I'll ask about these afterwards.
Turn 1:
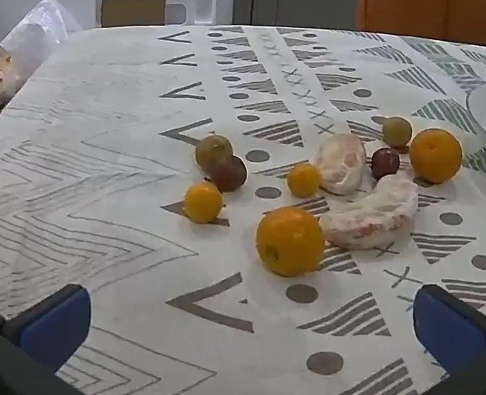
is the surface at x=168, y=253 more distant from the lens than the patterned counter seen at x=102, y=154 Nope
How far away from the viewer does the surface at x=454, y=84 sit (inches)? 20.7
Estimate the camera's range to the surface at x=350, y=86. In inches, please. 19.1
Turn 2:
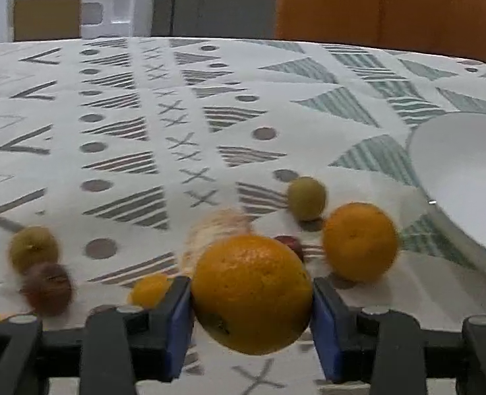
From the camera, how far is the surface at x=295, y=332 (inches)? 5.4
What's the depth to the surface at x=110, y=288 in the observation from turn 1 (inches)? 10.2
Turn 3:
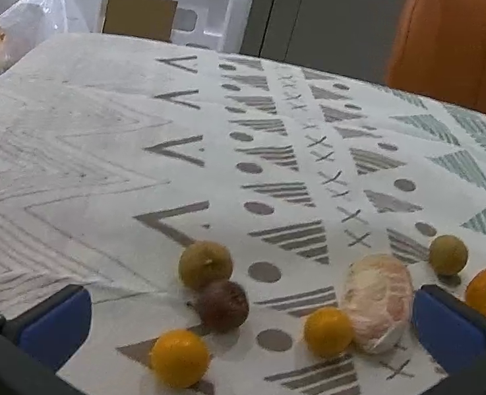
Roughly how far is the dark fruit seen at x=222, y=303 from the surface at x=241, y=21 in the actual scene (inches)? 63.3
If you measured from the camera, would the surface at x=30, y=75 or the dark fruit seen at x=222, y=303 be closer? dark fruit seen at x=222, y=303
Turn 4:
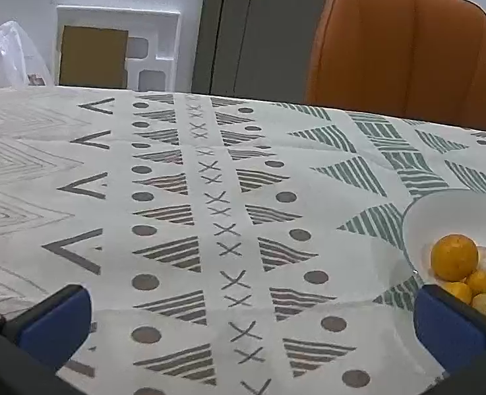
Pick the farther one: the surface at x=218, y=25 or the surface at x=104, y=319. surface at x=218, y=25
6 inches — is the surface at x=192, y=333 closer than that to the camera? Nope
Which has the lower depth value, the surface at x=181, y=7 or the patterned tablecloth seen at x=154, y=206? patterned tablecloth seen at x=154, y=206
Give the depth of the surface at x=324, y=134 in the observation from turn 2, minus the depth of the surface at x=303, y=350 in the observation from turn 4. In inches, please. 2.7
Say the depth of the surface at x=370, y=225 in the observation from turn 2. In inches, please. 9.8
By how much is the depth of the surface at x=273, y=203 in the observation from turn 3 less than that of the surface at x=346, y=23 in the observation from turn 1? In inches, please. 60.1
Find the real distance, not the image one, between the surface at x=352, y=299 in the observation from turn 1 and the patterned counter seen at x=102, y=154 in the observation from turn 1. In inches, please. 8.5
